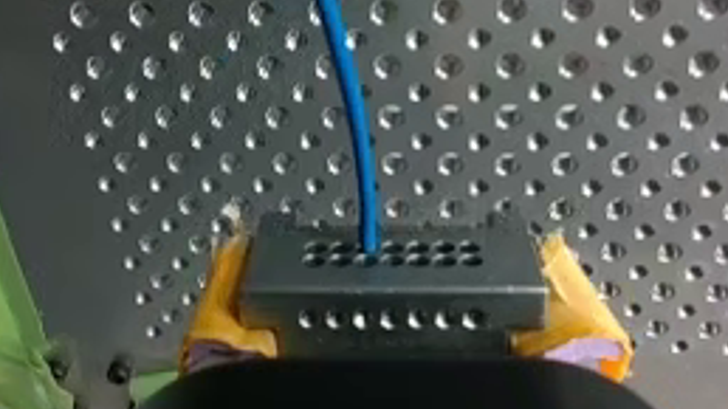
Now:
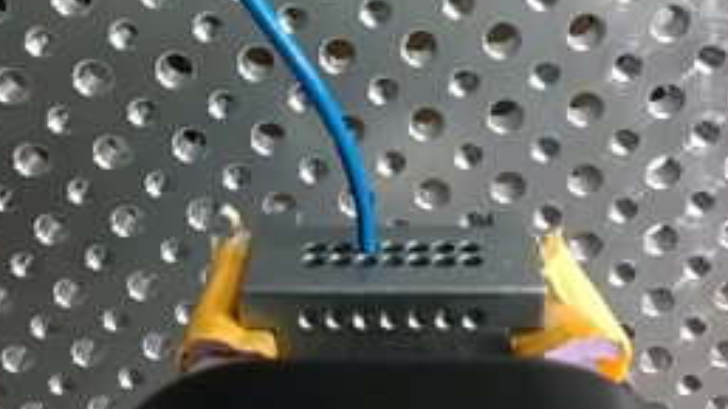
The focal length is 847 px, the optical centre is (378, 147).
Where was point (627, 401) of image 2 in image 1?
on the gripper
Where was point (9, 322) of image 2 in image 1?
out of view
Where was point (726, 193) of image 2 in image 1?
out of view
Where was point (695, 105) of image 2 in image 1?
out of view
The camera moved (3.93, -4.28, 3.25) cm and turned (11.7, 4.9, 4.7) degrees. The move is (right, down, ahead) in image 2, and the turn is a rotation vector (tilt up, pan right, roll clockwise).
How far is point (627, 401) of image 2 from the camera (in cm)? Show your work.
Same point in image 1: it moves with the camera, so can't triangulate
Estimated depth ≈ 8.2 cm
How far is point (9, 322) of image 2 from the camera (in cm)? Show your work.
Same point in image 1: out of view, so can't triangulate
Estimated depth ≈ 23.7 cm
